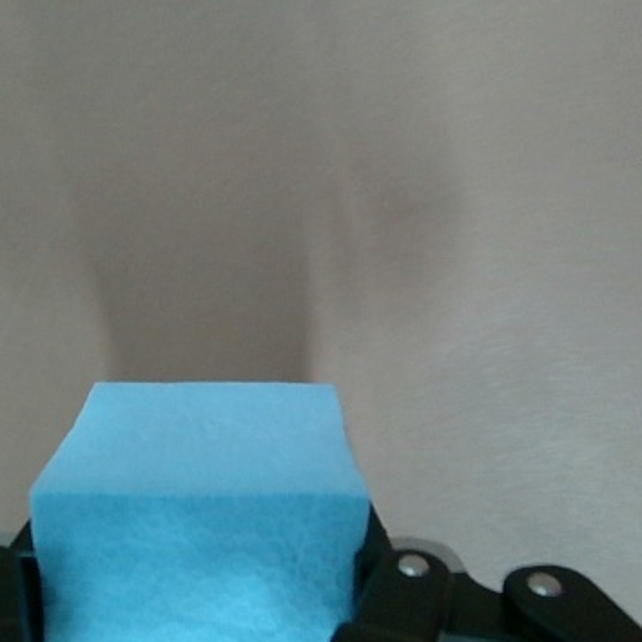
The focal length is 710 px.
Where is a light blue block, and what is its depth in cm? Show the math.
Pixel: (200, 506)
Endpoints: (33, 535), (363, 535)
Span in pixels = 363 - 33 = 330 px
True span ≈ 5.2 cm
Depth = focal length * true span / span in pixels = 710 * 5.2 / 330 = 11.2 cm
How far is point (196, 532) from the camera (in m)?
0.111
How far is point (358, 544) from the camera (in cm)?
11.3
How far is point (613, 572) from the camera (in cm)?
20.5
